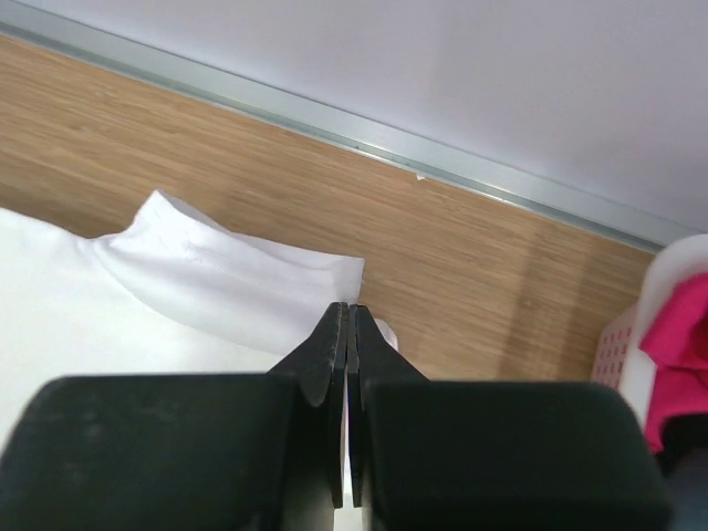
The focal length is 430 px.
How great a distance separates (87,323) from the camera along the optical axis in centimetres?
29.8

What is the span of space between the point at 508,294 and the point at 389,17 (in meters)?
0.20

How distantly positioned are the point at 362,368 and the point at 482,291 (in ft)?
0.79

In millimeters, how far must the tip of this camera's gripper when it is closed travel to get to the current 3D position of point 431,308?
171

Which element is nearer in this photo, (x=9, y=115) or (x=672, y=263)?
(x=672, y=263)

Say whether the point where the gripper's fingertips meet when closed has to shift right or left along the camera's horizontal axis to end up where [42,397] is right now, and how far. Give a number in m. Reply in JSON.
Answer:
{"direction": "left", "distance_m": 0.022}

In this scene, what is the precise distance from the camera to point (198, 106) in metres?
0.33

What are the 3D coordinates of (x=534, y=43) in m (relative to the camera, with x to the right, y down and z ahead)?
(0.093, -0.114, 0.222)

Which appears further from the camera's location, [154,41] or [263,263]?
[154,41]

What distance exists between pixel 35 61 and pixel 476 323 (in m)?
0.40

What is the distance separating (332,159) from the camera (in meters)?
0.33

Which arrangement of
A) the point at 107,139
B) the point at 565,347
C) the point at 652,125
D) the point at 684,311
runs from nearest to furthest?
the point at 684,311 < the point at 652,125 < the point at 565,347 < the point at 107,139

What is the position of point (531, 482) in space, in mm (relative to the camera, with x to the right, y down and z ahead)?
(12, 15, 30)

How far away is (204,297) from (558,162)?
0.27m

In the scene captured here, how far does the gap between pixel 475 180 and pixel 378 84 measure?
0.336 ft

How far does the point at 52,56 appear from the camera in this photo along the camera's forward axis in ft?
1.11

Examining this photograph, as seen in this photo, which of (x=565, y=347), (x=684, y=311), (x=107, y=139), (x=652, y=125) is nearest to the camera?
(x=684, y=311)

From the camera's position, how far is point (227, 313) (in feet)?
0.92

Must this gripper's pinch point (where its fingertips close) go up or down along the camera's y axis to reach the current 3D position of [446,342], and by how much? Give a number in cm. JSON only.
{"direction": "down", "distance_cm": 3.7}

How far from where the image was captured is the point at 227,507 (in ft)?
0.10

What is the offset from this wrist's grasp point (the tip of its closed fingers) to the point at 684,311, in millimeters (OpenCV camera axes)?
(152, 3, 46)

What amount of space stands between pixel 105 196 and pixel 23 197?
60mm

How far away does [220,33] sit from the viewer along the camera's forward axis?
30.6 centimetres

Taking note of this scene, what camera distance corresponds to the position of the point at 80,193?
1.047 ft

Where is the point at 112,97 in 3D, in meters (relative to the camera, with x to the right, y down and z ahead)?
(-0.190, -0.130, 0.334)

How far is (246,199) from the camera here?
322 mm

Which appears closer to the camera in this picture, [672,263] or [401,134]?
[672,263]
